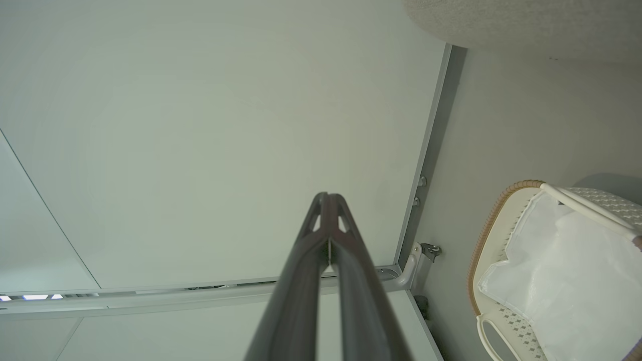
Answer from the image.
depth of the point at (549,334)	387 millimetres
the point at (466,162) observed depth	675 millimetres
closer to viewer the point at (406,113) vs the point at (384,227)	The point at (406,113)
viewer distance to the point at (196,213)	769 millimetres
